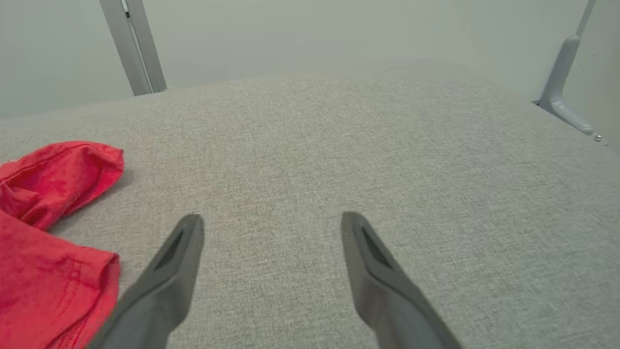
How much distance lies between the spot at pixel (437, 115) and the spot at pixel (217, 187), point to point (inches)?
8.2

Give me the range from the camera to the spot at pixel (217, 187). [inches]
9.5

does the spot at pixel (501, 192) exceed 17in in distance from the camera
No

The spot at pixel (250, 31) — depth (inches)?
25.4

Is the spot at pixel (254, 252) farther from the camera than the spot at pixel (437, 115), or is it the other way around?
spot at pixel (437, 115)

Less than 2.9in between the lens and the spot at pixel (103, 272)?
No

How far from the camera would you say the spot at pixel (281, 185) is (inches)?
9.6

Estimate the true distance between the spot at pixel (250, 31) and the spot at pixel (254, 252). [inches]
21.7

